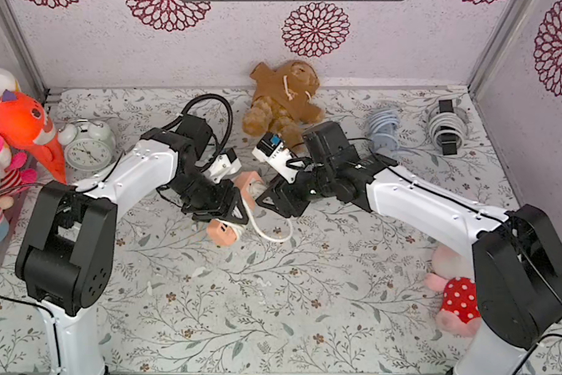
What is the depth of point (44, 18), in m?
1.10
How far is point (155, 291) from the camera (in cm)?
89.1
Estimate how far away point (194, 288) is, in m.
0.90
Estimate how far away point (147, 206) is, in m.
1.01
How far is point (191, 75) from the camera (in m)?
1.25
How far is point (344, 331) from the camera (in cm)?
84.5
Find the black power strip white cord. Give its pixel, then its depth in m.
(448, 128), 1.060 m
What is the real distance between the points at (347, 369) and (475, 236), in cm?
43.0
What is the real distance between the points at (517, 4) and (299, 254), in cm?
76.1
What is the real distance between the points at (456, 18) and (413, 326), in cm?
72.6
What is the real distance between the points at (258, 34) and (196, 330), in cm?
70.1
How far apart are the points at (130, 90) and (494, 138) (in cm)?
97.6
